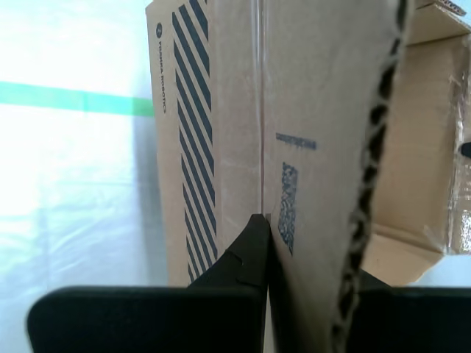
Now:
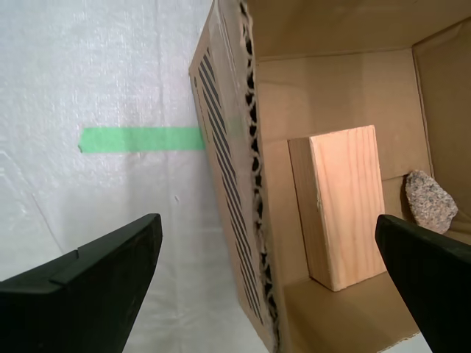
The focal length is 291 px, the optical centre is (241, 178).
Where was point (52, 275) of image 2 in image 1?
on the gripper
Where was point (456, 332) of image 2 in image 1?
on the gripper
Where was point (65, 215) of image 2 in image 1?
out of view
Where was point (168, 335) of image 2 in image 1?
hidden
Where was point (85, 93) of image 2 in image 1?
out of view
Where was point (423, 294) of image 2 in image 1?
on the gripper
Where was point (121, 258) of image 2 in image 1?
on the gripper
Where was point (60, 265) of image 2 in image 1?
on the gripper
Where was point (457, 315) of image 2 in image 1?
on the gripper
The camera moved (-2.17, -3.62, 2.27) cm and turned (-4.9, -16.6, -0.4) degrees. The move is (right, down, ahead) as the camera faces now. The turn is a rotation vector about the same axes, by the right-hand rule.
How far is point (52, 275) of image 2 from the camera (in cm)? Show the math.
Same point in image 1: it moves with the camera, so can't triangulate
Estimated depth ≈ 6.1 cm
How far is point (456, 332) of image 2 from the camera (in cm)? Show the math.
Same point in image 1: it moves with the camera, so can't triangulate
Estimated depth ≈ 7.2 cm
